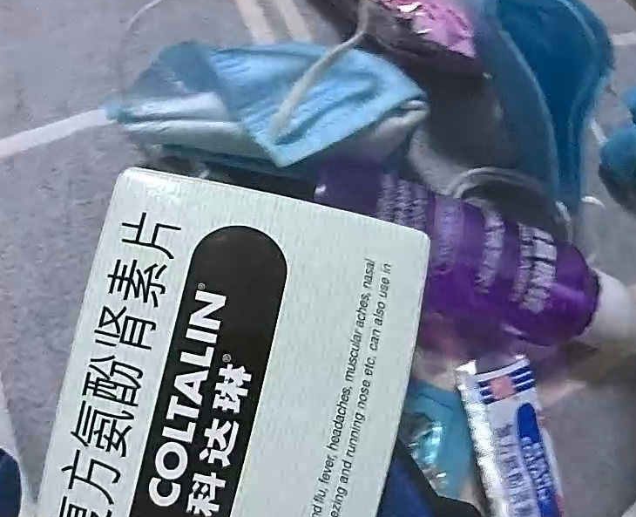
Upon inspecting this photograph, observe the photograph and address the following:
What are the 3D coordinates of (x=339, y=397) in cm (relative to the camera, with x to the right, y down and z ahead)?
(0.5, 2.7, 10.5)

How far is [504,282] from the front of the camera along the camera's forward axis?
13.6 cm

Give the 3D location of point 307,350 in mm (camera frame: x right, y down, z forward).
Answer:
(-2, 18, 107)

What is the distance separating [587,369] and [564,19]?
109 millimetres

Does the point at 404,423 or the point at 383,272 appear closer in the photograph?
the point at 383,272

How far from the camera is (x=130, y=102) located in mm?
136

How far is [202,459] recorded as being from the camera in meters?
0.098

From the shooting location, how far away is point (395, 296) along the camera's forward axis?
0.113m

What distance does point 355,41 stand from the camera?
0.193 metres

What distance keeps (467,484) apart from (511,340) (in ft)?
0.138

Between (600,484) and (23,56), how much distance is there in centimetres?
25.1

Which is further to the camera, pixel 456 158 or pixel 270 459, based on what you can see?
pixel 456 158

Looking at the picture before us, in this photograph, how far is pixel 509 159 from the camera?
0.628 feet

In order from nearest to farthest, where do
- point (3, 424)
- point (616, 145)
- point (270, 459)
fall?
point (270, 459), point (3, 424), point (616, 145)

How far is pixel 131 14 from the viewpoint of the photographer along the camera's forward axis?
18.4 cm

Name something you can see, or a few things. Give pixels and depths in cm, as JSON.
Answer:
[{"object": "pale green Coltalin medicine box", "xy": [220, 425], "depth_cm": 10.0}, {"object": "blue face mask", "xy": [282, 105], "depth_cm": 14.1}, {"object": "purple tube", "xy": [499, 260], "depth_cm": 13.7}, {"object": "small sachet", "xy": [513, 452], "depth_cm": 13.9}]

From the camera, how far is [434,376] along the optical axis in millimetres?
152

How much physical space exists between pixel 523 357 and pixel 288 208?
8.5 cm
